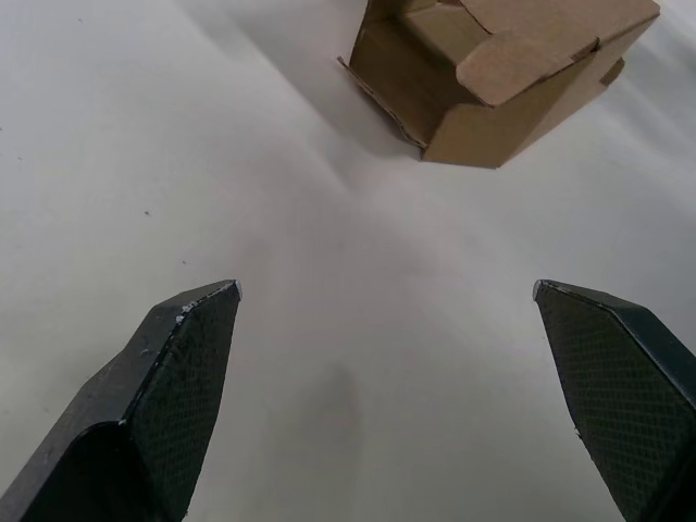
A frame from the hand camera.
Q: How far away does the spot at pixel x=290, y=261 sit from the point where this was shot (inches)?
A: It's roughly 5.4 in from the lens.
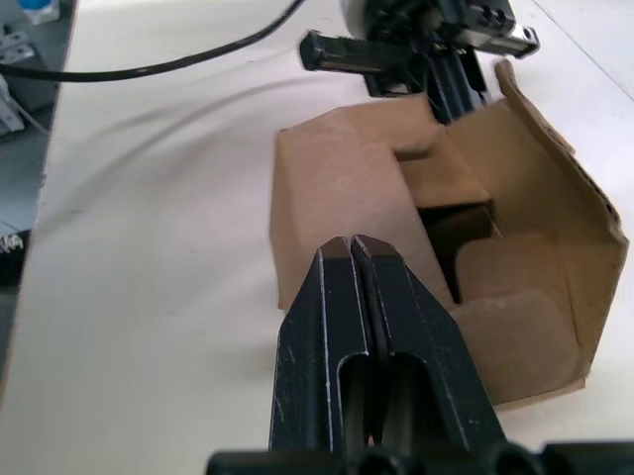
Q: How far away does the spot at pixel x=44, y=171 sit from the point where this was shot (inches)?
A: It's roughly 7.5 in from the lens.
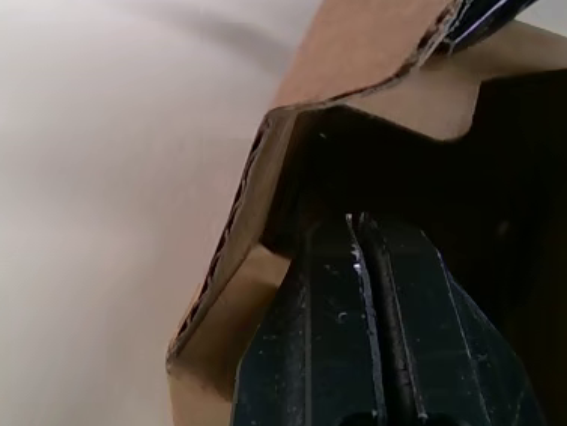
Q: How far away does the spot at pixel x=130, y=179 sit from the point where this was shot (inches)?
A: It's roughly 6.1 in from the lens.
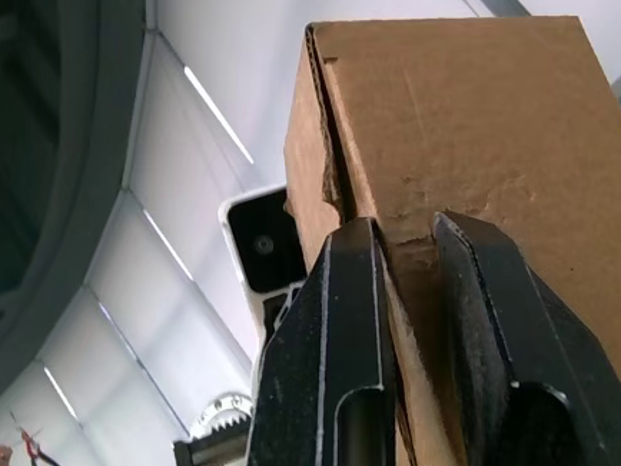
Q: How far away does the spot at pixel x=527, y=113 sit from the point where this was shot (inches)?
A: It's roughly 4.4 in from the lens.
